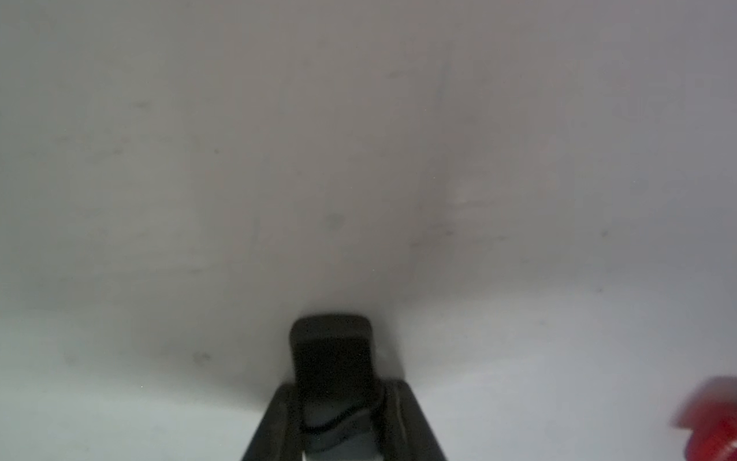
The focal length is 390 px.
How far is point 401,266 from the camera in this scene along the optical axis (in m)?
0.076

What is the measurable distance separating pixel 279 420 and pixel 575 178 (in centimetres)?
7.1

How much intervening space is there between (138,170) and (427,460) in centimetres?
6.8

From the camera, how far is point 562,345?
0.090 metres

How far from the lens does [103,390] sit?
0.090 metres

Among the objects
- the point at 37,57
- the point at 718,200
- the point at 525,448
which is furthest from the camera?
the point at 525,448

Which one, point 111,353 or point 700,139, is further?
point 111,353

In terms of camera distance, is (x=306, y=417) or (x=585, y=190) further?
(x=306, y=417)

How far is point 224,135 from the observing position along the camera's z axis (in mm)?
59

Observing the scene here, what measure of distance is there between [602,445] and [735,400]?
3.2cm

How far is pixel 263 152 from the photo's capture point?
61mm

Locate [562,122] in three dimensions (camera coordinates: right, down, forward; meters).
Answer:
(0.030, -0.016, 0.061)

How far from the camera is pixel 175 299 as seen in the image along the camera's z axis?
0.077 metres

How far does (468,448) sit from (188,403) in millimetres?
71

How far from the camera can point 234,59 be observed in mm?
52

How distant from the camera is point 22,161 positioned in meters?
0.058

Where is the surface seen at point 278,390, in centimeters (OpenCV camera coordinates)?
(-2.1, 3.4, 9.4)
